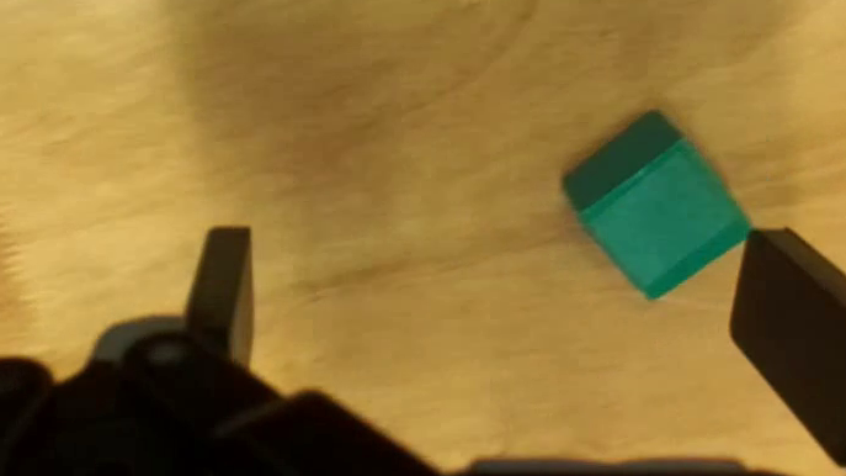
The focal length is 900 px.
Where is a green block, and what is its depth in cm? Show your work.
Location: (653, 201)
Edges: (607, 145), (702, 267)
Span in the image = sqrt((702 - 607)^2 + (267 - 145)^2) = 155 px
Physical span ≈ 4.1 cm
Depth = focal length * physical span / span in the image = 900 * 4.1 / 155 = 23.8 cm
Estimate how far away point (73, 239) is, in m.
0.26
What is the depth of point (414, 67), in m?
0.24
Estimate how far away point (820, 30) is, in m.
0.24
